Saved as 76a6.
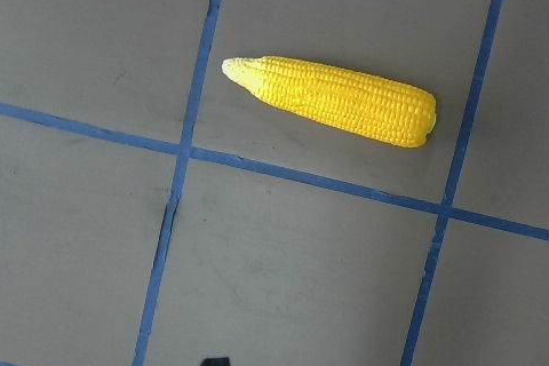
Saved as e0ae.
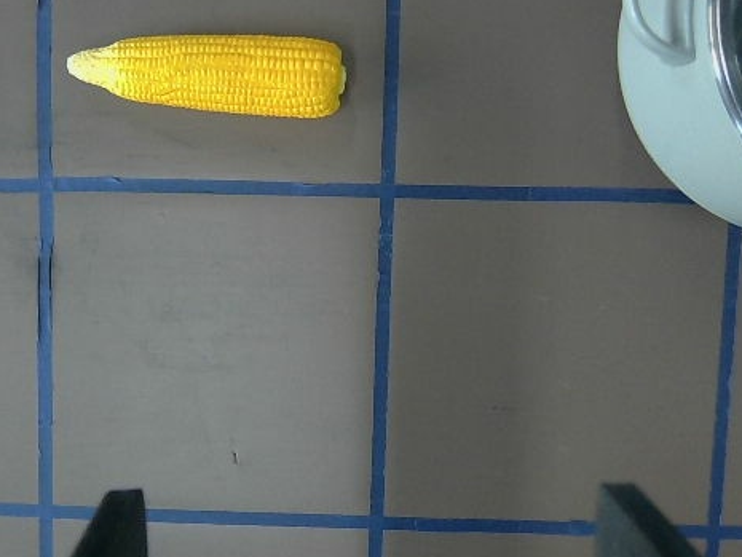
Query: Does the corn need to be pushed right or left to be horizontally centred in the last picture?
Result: right
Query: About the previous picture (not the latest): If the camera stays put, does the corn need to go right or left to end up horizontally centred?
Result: left
